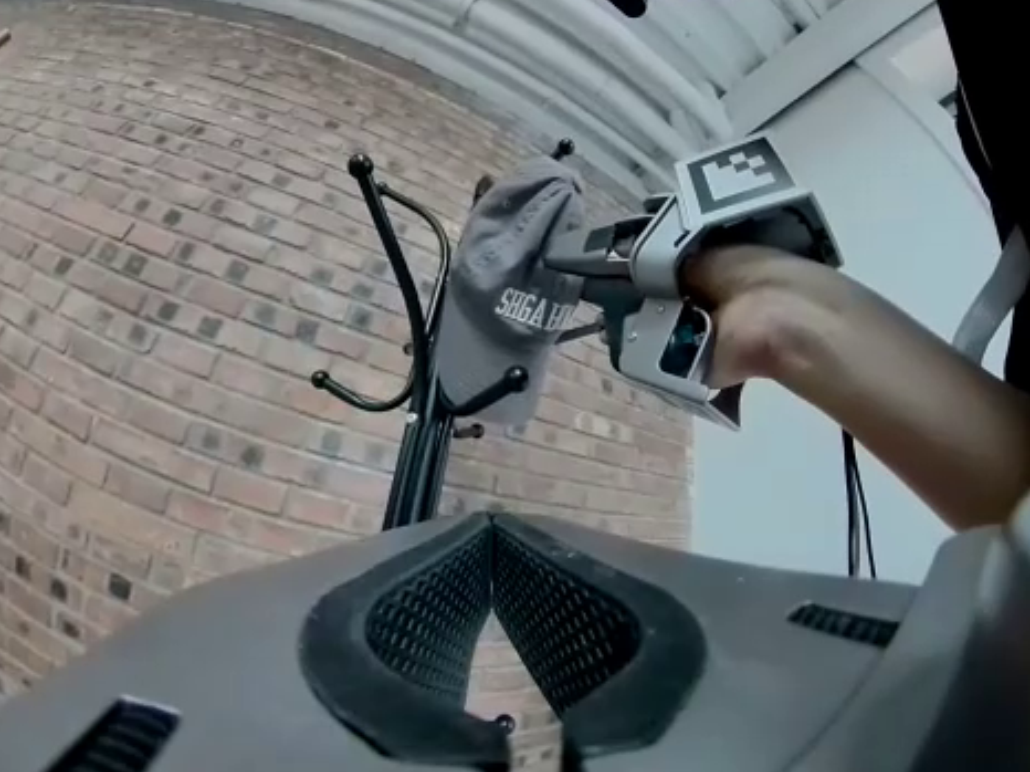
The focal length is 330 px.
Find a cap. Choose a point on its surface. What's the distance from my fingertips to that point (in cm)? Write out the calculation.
Where the fingertips would meet: pixel (508, 507), depth ≈ 11.0 cm
Cap: pixel (511, 306), depth ≈ 28.4 cm
Ahead = object depth - fingertip depth = 28.4 - 11.0 = 17.4 cm
Right of the fingertips ≈ 1.4 cm
Down from the fingertips ≈ -9.5 cm
Straight-line distance = √(ahead² + right² + down²) = √(17.4² + 1.4² + (-9.5)²) = 19.9 cm
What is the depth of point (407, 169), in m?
0.77
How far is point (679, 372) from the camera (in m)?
0.17
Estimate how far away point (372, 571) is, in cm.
7.1
